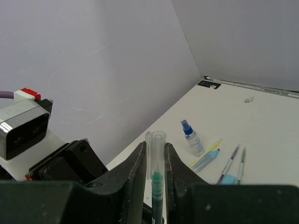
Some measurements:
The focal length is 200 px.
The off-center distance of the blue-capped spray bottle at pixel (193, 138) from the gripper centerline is 0.08 m to the right.
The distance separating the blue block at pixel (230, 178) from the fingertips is 0.38 m.
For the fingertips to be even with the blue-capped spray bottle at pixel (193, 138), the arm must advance 0.23 m.
